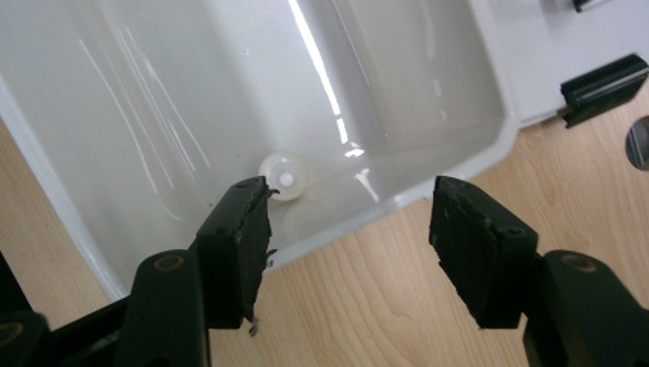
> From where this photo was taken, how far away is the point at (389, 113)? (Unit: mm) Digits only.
253
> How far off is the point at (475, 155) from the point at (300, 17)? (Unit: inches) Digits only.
6.8
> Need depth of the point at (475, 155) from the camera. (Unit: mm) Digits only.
138
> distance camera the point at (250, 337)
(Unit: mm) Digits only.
257
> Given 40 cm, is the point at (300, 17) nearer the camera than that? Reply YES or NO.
YES
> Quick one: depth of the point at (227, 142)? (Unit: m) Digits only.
0.243
